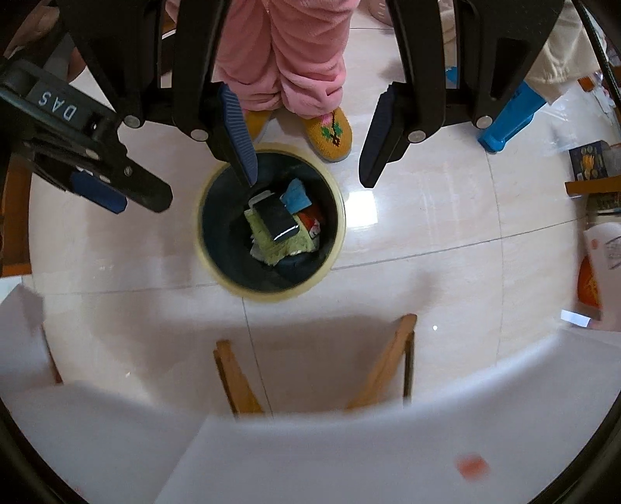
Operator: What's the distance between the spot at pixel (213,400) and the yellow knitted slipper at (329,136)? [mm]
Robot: roughly 749 millimeters
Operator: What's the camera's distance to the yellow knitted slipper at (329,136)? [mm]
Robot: roughly 474 millimeters
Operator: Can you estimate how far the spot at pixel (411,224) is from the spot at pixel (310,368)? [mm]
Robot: roughly 394 millimeters
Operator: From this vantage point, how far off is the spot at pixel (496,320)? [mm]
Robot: roughly 468 millimeters
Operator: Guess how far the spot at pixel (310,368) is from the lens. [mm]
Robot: roughly 496 millimeters
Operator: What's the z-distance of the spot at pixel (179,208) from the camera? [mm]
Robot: roughly 522 millimeters
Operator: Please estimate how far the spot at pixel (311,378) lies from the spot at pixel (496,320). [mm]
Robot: roughly 503 millimeters
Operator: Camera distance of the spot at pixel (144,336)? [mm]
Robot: roughly 530 millimeters
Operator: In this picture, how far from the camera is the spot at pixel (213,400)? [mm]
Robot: roughly 526 millimeters
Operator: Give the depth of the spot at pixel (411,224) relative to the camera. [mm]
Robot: roughly 489 millimeters
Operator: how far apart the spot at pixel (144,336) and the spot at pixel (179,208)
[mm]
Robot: roughly 392 millimeters
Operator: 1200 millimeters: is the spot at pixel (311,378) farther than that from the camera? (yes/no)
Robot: no
